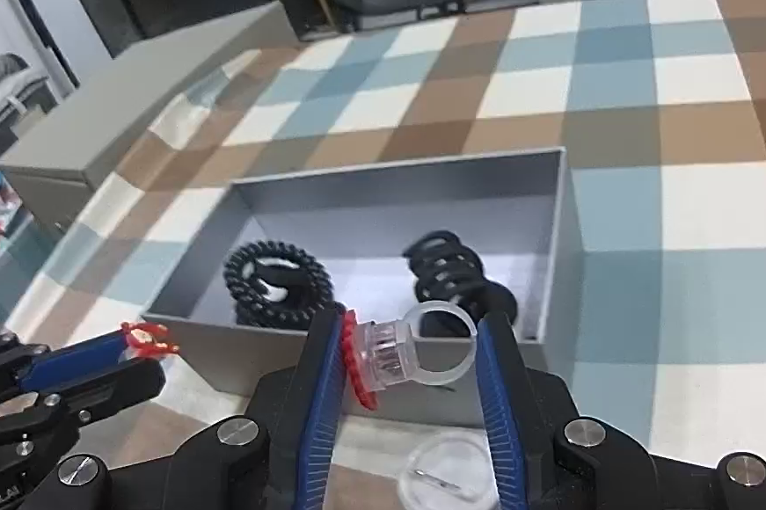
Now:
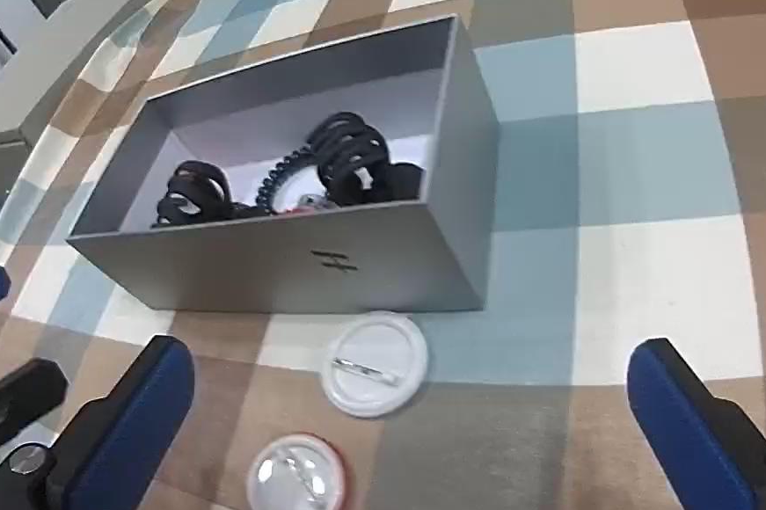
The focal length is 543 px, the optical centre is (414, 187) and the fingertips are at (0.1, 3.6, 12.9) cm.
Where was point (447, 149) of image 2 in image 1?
[556, 289]
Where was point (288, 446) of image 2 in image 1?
out of view
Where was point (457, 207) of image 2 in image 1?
[557, 343]
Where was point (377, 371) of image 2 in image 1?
[455, 486]
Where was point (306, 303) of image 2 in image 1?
[385, 410]
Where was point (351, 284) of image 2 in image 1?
[435, 398]
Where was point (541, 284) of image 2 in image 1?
[618, 416]
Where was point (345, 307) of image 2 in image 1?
[423, 418]
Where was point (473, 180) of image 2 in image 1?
[568, 315]
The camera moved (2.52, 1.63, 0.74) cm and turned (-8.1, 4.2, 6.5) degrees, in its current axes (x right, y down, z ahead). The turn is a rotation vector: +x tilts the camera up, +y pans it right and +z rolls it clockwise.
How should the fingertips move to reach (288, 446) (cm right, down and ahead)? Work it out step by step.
Match in image 1: out of view, so can't triangulate
Depth ≈ 17.6 cm
Right of the camera ≈ -4.5 cm
Down from the camera ≈ 9.3 cm
Offset = (right, down, depth) - fingertips = (-4.5, 9.3, 17.6) - (0.1, 3.6, 12.9) = (-4.6, 5.7, 4.7) cm
Is that point where the fingertips would close? no
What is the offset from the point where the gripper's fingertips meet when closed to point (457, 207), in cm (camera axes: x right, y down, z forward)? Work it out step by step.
Match in image 1: (557, 343)
Lens distortion: too large to triangulate
Depth ≈ 17.2 cm
Right of the camera = (x - centre x) × depth / focal length = (457 - 414) × 17.2 / 543 = 1.4 cm
Down from the camera = (y - centre y) × depth / focal length = (207 - 187) × 17.2 / 543 = 0.6 cm
Offset = (right, down, depth) - fingertips = (1.4, 0.6, 17.2) - (0.1, 3.6, 12.9) = (1.3, -3.0, 4.3) cm
Is that point where the fingertips would close? no
